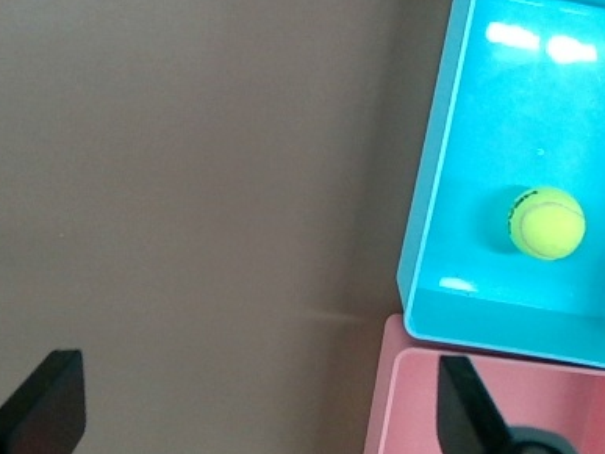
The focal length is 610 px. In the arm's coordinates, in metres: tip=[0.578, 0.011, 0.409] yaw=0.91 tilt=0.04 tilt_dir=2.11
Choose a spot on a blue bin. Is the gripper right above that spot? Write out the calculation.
Blue bin: at (435, 163)
Where the gripper would land: (284, 176)
Error right in the image ≈ 0.122 m
Error up in the image ≈ 0.019 m
Image right, in the arm's axes = (cos(yaw), sin(yaw)) = (cos(0.91), sin(0.91)) = (0.614, 0.790)
Image up, in the arm's axes = (-sin(yaw), cos(yaw)) = (-0.790, 0.614)
Move = error right · image right + error up · image up = 0.122 · (0.614, 0.790) + 0.019 · (-0.790, 0.614) = (0.060, 0.108) m
New position = tip + move = (0.578, 0.011) + (0.060, 0.108) = (0.638, 0.119) m
Distance to move = √(0.060² + 0.108²) = 0.124 m
Lined up (within 0.02 m)? 0.124 ≥ 0.02, so no
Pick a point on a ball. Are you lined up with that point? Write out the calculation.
Ball: at (549, 226)
Where the gripper would land: (284, 176)
Error right in the image ≈ 0.227 m
Error up in the image ≈ -0.039 m
Image right, in the arm's axes = (cos(yaw), sin(yaw)) = (cos(0.91), sin(0.91)) = (0.614, 0.790)
Image up, in the arm's axes = (-sin(yaw), cos(yaw)) = (-0.790, 0.614)
Move = error right · image right + error up · image up = 0.227 · (0.614, 0.790) + (-0.039) · (-0.790, 0.614) = (0.170, 0.155) m
New position = tip + move = (0.578, 0.011) + (0.170, 0.155) = (0.748, 0.166) m
Distance to move = √(0.170² + 0.155²) = 0.230 m
Lined up (within 0.02 m)? 0.230 ≥ 0.02, so no
